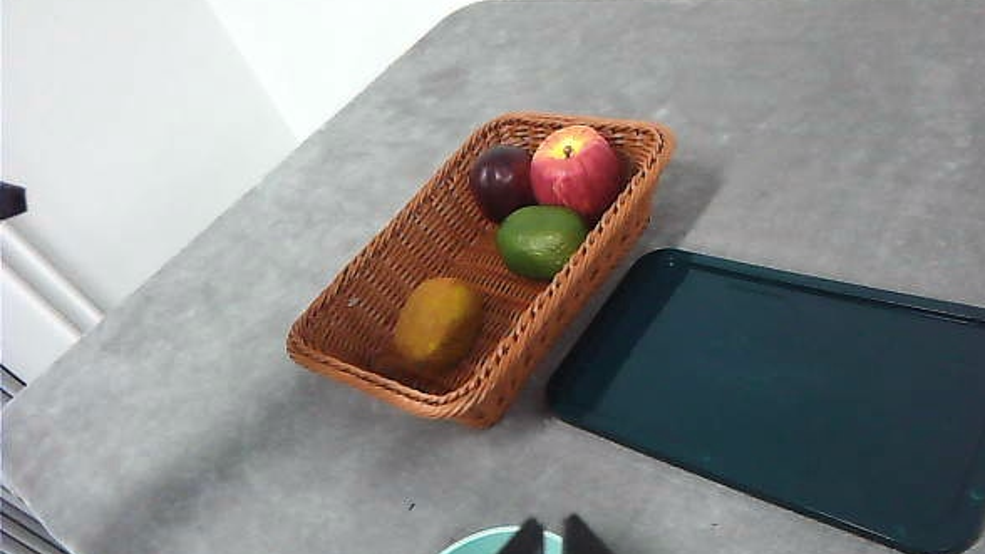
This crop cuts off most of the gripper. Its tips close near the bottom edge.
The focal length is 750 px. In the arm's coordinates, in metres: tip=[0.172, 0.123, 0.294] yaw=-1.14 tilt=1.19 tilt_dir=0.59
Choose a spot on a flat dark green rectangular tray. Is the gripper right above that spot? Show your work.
Flat dark green rectangular tray: at (801, 394)
Going straight down, the gripper lands: below the image
Error right in the image: about 0.061 m
Error up in the image: about 0.241 m
Image right, in the arm's axes = (cos(yaw), sin(yaw)) = (cos(-1.14), sin(-1.14)) = (0.418, -0.909)
Image up, in the arm's axes = (-sin(yaw), cos(yaw)) = (0.909, 0.418)
Move = error right * image right + error up * image up = 0.061 * (0.418, -0.909) + 0.241 * (0.909, 0.418) = (0.245, 0.045) m
Goal = tip + move = (0.172, 0.123) + (0.245, 0.045) = (0.417, 0.168) m
Distance to move = sqrt(0.245^2 + 0.045^2) = 0.249 m
Lined up (within 0.02 m)? 0.249 >= 0.02, so no
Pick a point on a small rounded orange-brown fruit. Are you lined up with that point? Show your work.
Small rounded orange-brown fruit: at (439, 320)
Going straight down, the gripper lands: below the image
Error right in the image: about -0.159 m
Error up in the image: about 0.325 m
Image right, in the arm's axes = (cos(yaw), sin(yaw)) = (cos(-1.14), sin(-1.14)) = (0.418, -0.909)
Image up, in the arm's axes = (-sin(yaw), cos(yaw)) = (0.909, 0.418)
Move = error right * image right + error up * image up = -0.159 * (0.418, -0.909) + 0.325 * (0.909, 0.418) = (0.229, 0.280) m
Goal = tip + move = (0.172, 0.123) + (0.229, 0.280) = (0.401, 0.403) m
Distance to move = sqrt(0.229^2 + 0.280^2) = 0.362 m
Lined up (within 0.02 m)? 0.362 >= 0.02, so no
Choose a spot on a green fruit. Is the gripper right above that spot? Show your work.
Green fruit: at (541, 240)
Going straight down, the gripper lands: below the image
Error right in the image: about -0.081 m
Error up in the image: about 0.376 m
Image right, in the arm's axes = (cos(yaw), sin(yaw)) = (cos(-1.14), sin(-1.14)) = (0.418, -0.909)
Image up, in the arm's axes = (-sin(yaw), cos(yaw)) = (0.909, 0.418)
Move = error right * image right + error up * image up = -0.081 * (0.418, -0.909) + 0.376 * (0.909, 0.418) = (0.308, 0.231) m
Goal = tip + move = (0.172, 0.123) + (0.308, 0.231) = (0.480, 0.354) m
Distance to move = sqrt(0.308^2 + 0.231^2) = 0.385 m
Lined up (within 0.02 m)? 0.385 >= 0.02, so no
